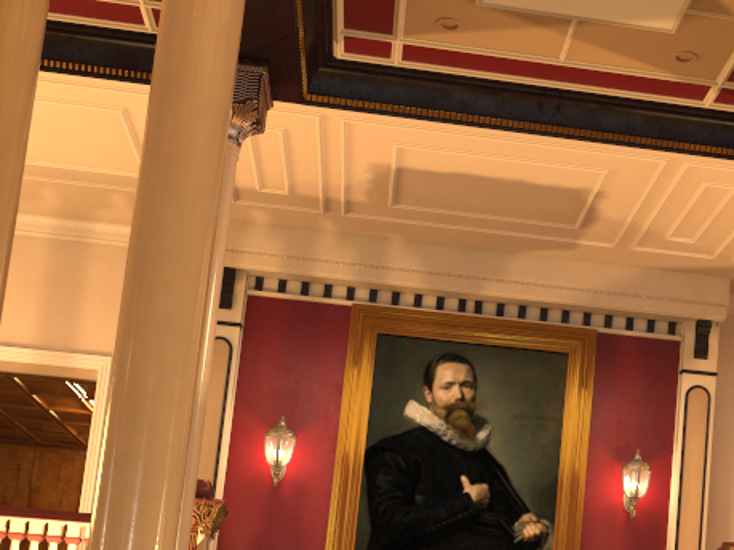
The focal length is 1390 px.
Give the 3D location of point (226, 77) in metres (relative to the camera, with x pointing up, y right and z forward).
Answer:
(0.84, -0.60, 6.43)

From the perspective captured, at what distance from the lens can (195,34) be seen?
639cm

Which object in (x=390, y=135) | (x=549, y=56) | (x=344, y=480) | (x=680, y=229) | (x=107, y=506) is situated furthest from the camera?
(x=344, y=480)

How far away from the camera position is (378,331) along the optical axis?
1436 centimetres

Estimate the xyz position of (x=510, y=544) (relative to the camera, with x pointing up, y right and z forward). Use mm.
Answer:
(-2697, 1465, 13764)

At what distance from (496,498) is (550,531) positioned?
65cm

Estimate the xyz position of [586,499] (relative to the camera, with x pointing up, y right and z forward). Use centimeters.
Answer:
(-228, 225, 1392)

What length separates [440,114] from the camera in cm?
1023

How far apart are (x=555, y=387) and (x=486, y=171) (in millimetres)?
3005

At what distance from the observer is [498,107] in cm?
1022

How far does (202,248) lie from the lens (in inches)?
244

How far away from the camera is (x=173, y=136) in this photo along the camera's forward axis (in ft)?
20.5

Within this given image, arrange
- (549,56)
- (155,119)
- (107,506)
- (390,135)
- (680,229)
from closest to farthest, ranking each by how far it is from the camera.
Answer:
(107,506)
(155,119)
(549,56)
(390,135)
(680,229)

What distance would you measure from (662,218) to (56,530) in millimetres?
5982

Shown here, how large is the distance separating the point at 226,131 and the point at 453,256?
7948mm

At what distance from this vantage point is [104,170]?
1330cm

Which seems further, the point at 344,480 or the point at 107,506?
the point at 344,480

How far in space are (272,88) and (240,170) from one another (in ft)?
9.54

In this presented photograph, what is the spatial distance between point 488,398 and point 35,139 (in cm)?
488

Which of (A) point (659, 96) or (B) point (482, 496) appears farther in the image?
(B) point (482, 496)

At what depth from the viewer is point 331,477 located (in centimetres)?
1396

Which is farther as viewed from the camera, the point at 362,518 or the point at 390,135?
the point at 362,518

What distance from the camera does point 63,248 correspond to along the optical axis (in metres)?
14.8
